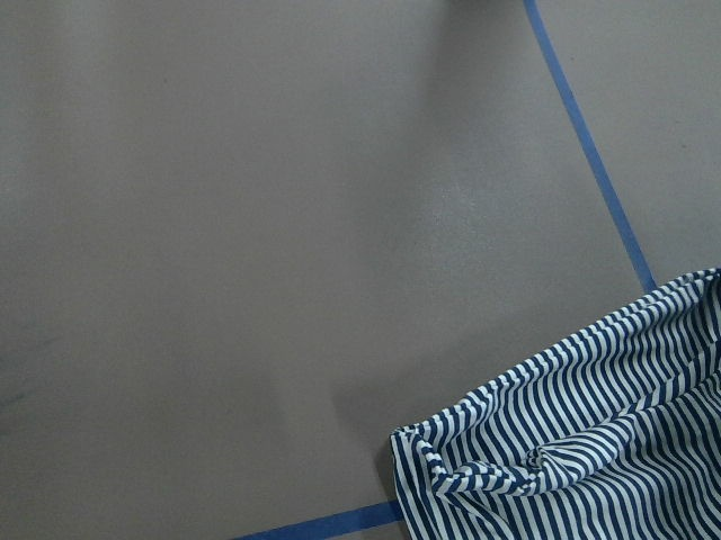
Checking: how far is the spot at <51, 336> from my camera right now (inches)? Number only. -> 11.0
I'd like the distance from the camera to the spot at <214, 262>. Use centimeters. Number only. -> 30.4
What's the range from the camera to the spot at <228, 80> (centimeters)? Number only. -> 35.2
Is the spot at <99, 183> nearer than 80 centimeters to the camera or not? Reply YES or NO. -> YES.
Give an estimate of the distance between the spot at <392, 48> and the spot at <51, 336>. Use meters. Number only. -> 0.289
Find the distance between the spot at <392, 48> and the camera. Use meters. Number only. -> 0.377
